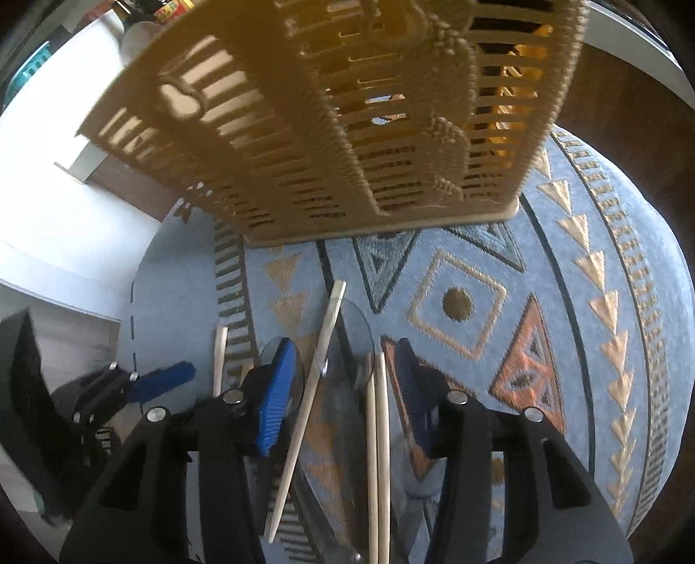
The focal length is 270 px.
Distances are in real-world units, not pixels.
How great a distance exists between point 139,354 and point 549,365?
1.118ft

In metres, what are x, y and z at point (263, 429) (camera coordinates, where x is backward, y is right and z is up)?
(-0.067, -0.024, -0.043)

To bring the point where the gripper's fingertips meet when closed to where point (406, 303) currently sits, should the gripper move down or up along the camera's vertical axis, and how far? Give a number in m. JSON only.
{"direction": "up", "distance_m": 0.025}

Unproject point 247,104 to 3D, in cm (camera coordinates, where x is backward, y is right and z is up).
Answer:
(-6.5, -3.1, 5.5)

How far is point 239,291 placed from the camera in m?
0.180

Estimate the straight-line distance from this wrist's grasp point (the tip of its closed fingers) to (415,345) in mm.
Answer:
37

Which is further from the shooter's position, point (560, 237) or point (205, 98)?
point (560, 237)

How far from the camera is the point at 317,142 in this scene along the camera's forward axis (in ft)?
0.284

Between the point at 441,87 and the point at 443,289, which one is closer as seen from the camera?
the point at 441,87

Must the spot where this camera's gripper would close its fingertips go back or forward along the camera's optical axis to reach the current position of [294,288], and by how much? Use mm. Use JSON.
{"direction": "forward", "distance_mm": 38}

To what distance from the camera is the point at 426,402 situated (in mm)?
79

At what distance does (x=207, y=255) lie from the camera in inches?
7.86

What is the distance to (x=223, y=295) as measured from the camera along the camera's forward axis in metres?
0.184

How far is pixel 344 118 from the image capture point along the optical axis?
0.245ft

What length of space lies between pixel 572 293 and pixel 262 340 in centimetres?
19.6

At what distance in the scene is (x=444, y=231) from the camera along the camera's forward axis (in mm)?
147

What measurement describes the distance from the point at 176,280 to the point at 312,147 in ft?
0.624

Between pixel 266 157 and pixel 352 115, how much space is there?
0.040m

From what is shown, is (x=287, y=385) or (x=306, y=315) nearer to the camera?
(x=287, y=385)

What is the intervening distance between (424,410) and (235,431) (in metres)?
0.059

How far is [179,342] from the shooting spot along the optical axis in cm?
19.0

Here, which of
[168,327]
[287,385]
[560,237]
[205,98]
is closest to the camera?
[205,98]

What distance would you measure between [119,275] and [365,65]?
626 mm

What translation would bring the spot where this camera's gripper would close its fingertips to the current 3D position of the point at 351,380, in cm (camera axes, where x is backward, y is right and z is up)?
(-1.4, 0.2, -1.8)

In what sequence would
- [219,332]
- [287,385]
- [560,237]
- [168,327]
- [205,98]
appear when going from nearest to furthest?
[205,98] < [287,385] < [560,237] < [219,332] < [168,327]

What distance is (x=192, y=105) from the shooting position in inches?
2.36

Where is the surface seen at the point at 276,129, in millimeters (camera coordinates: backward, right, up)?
(-79, -24, 52)
